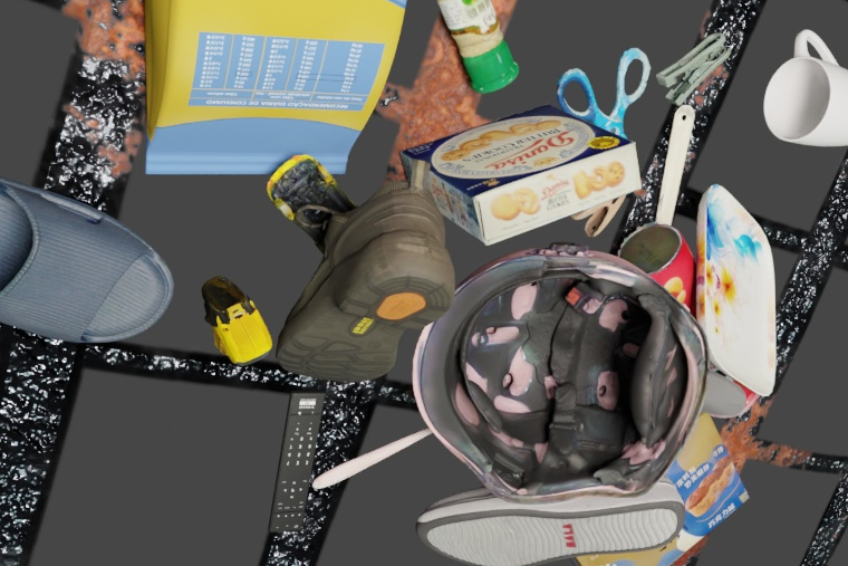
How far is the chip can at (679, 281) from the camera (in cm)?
102.7
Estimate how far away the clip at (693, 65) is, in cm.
94.3
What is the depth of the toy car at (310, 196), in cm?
81.3
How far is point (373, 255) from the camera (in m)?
0.745
